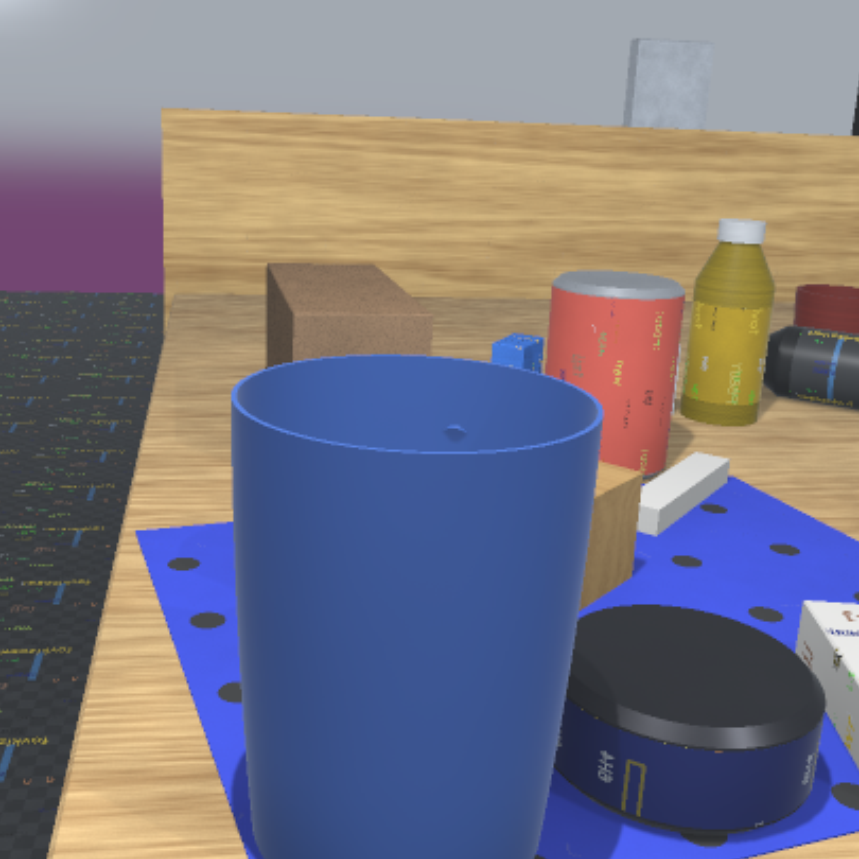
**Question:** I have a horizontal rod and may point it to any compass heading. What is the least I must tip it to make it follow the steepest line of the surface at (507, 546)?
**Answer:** 88 degrees.

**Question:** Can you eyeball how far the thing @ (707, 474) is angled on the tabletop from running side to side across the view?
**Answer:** 57 degrees.

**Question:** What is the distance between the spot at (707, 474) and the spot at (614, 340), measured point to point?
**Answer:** 8.8 cm.

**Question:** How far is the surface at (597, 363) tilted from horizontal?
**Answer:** 90 degrees.

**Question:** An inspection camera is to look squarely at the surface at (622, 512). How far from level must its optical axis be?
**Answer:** 0 degrees.

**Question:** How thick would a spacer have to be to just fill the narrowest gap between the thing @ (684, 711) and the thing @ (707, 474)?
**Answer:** 15.0 cm.

